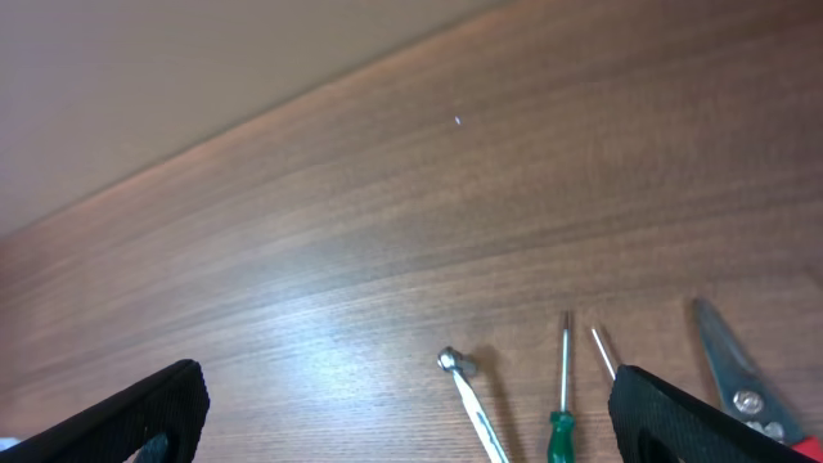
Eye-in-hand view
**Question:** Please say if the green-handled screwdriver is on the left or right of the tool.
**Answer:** Right!

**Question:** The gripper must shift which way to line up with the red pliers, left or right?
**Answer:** I'd say right.

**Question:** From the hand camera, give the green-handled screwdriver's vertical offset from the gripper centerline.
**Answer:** Roughly 15.6 cm down.

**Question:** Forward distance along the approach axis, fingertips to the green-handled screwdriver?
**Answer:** Approximately 10.7 cm.

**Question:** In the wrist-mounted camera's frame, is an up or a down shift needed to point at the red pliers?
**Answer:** Down, as the camera sees it.

